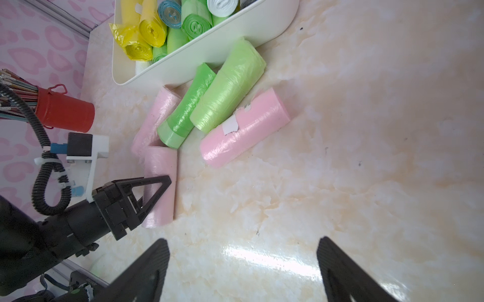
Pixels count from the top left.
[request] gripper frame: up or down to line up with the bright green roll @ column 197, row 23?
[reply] up
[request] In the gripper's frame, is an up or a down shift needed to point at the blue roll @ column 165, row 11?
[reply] up
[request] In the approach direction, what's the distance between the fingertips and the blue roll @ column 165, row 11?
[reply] about 11.2 inches
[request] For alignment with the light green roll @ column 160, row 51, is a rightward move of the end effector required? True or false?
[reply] false
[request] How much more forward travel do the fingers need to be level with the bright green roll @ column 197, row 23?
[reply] about 9.4 inches
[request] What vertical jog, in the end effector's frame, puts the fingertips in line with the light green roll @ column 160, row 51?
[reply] 4.0 inches up
